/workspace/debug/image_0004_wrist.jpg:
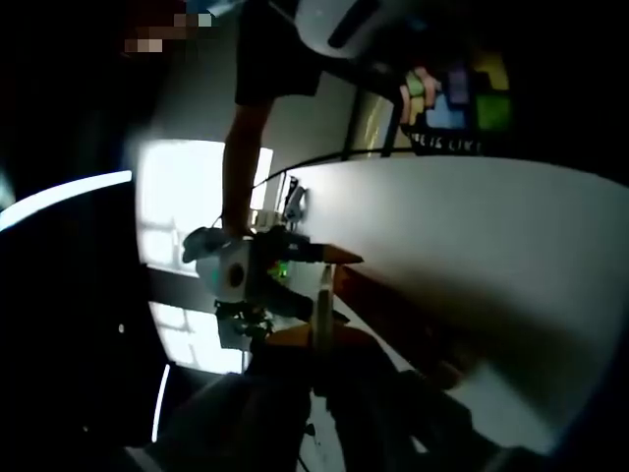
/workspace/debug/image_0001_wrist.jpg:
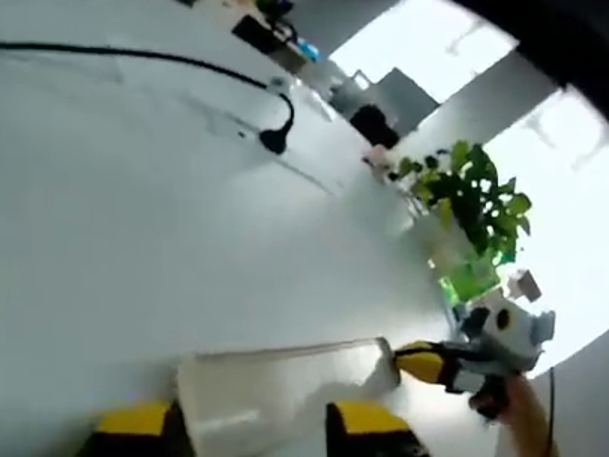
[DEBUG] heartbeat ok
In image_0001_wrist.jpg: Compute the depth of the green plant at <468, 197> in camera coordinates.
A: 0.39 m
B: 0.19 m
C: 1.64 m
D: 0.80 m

D

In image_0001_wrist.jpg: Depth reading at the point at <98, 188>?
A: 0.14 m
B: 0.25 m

A

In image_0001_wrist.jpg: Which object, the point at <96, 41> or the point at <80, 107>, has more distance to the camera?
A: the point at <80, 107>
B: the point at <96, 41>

B

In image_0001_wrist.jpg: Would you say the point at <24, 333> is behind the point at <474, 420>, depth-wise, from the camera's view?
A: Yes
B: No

B

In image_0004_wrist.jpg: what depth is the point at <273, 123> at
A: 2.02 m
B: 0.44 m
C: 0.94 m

A

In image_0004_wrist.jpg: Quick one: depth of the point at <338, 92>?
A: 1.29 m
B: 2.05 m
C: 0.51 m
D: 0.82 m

B

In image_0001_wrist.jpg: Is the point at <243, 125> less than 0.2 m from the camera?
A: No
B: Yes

A

